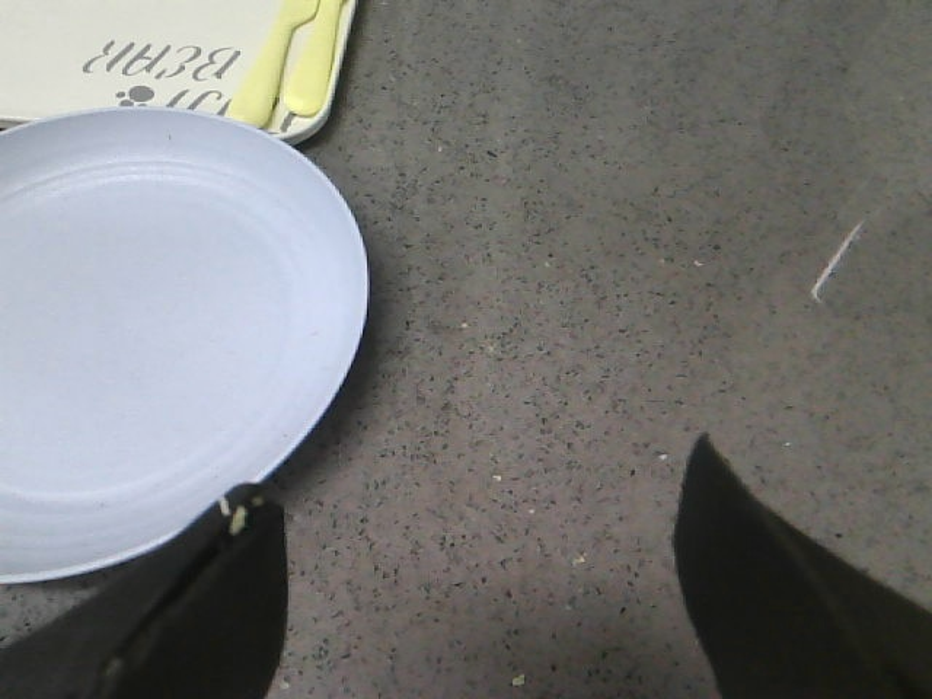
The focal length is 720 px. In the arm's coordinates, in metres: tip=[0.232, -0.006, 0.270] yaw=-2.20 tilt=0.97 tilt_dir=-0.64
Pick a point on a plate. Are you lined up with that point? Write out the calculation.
Plate: pixel (185, 277)
Going straight down, the gripper lands at: (471, 694)
Error right in the picture ≈ -0.130 m
Error up in the picture ≈ 0.174 m
Picture right, in the arm's axes = (cos(yaw), sin(yaw)) = (cos(-2.20), sin(-2.20)) = (-0.589, -0.808)
Picture up, in the arm's axes = (-sin(yaw), cos(yaw)) = (0.808, -0.589)
Move = error right × picture right + error up × picture up = -0.130 × (-0.589, -0.808) + 0.174 × (0.808, -0.589) = (0.217, 0.003) m
Target = tip + move = (0.232, -0.006) + (0.217, 0.003) = (0.449, -0.003) m
Length of the move = √(0.217² + 0.003²) = 0.217 m
Lined up (within 0.02 m)? 0.217 ≥ 0.02, so no
